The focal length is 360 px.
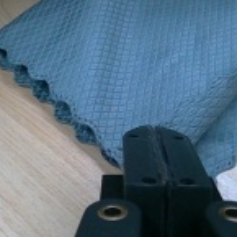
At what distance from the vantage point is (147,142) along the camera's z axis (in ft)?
0.314

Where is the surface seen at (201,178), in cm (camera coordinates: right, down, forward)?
(1.8, 1.3, 7.5)

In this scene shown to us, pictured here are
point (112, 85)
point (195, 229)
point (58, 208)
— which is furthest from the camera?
point (112, 85)

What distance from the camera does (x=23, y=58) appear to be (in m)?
0.154

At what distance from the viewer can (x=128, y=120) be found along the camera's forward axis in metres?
0.124

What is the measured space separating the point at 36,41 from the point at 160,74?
56mm

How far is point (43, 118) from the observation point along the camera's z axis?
0.140 m

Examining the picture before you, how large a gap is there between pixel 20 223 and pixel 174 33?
103mm

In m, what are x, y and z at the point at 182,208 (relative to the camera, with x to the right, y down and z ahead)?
(0.014, 0.019, 0.074)

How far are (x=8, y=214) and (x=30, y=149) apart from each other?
2.6 centimetres

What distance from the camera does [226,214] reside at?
0.067m

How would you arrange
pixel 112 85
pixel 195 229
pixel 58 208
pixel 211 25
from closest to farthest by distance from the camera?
pixel 195 229 → pixel 58 208 → pixel 112 85 → pixel 211 25

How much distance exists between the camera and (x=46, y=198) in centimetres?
11.9

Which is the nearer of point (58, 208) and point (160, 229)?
point (160, 229)

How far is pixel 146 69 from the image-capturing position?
149 mm

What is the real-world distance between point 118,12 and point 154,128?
8.0 centimetres

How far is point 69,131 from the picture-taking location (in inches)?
5.24

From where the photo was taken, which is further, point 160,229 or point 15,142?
point 15,142

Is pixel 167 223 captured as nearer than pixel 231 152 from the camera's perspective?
Yes

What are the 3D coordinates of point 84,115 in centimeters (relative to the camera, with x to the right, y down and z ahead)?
(-1.2, -0.1, 12.6)

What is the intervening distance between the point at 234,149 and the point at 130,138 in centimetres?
4.6

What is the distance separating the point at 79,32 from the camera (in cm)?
16.0
